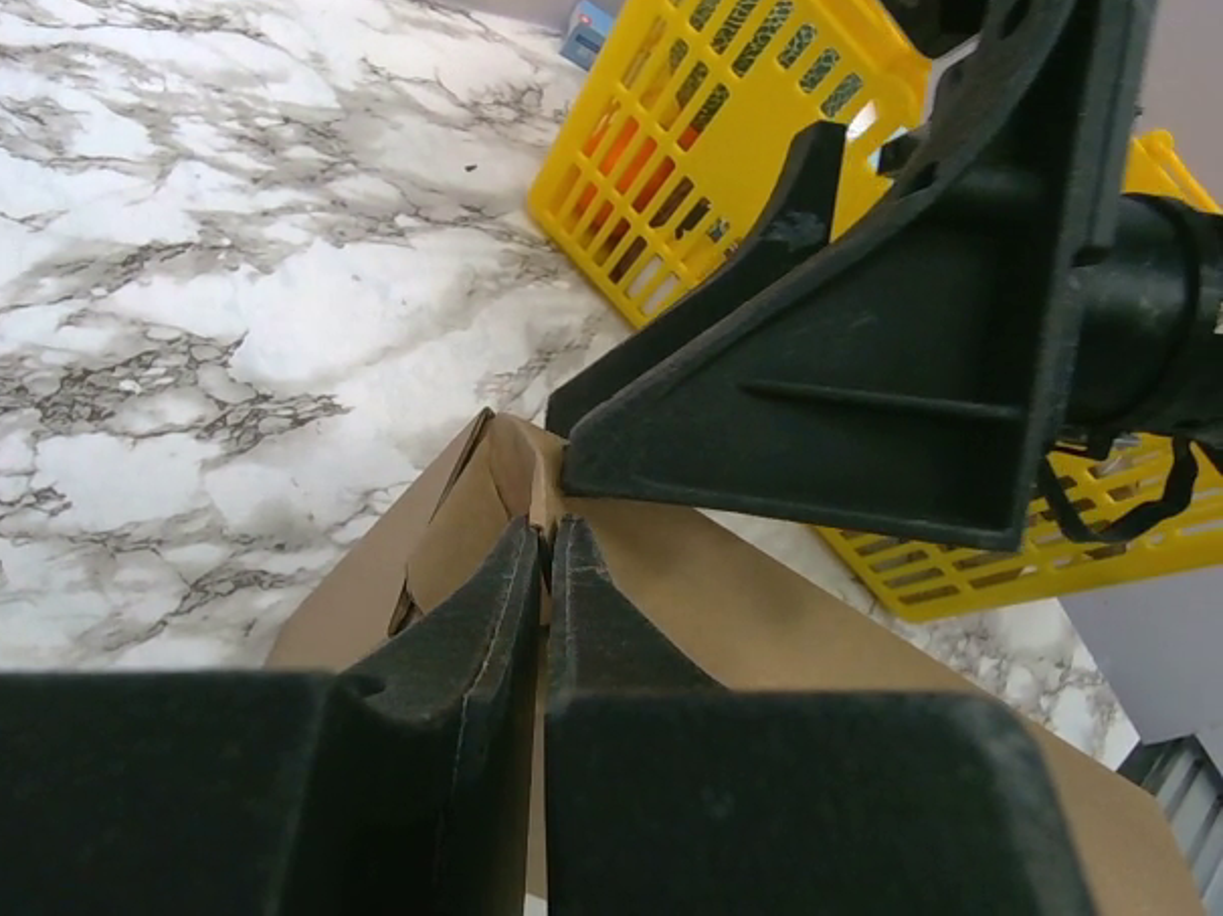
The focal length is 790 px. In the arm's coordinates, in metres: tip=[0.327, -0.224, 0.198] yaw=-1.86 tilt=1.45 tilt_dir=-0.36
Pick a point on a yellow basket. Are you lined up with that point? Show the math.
Yellow basket: pixel (734, 47)
Spot straight below the gripper: (283, 730)
Gap right in the picture ≈ 0.113 m
Gap up in the picture ≈ 0.294 m
Picture right, in the arm's axes = (cos(yaw), sin(yaw)) = (cos(-1.86), sin(-1.86)) = (-0.285, -0.958)
Picture up, in the arm's axes = (-sin(yaw), cos(yaw)) = (0.958, -0.285)
Move = gap right × picture right + gap up × picture up = 0.113 × (-0.285, -0.958) + 0.294 × (0.958, -0.285) = (0.249, -0.192) m
Target = tip + move = (0.327, -0.224) + (0.249, -0.192) = (0.576, -0.416) m
Distance to move = √(0.249² + (-0.192)²) = 0.314 m
Lined up (within 0.02 m)? 0.314 ≥ 0.02, so no
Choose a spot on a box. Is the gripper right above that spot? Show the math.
Box: pixel (748, 621)
Spot straight below the gripper: (283, 730)
Gap right in the picture ≈ 0.058 m
Gap up in the picture ≈ -0.003 m
Picture right, in the arm's axes = (cos(yaw), sin(yaw)) = (cos(-1.86), sin(-1.86)) = (-0.285, -0.958)
Picture up, in the arm's axes = (-sin(yaw), cos(yaw)) = (0.958, -0.285)
Move = gap right × picture right + gap up × picture up = 0.058 × (-0.285, -0.958) + (-0.003) × (0.958, -0.285) = (-0.019, -0.055) m
Target = tip + move = (0.327, -0.224) + (-0.019, -0.055) = (0.308, -0.279) m
Distance to move = √((-0.019)² + (-0.055)²) = 0.058 m
Lined up (within 0.02 m)? 0.058 ≥ 0.02, so no
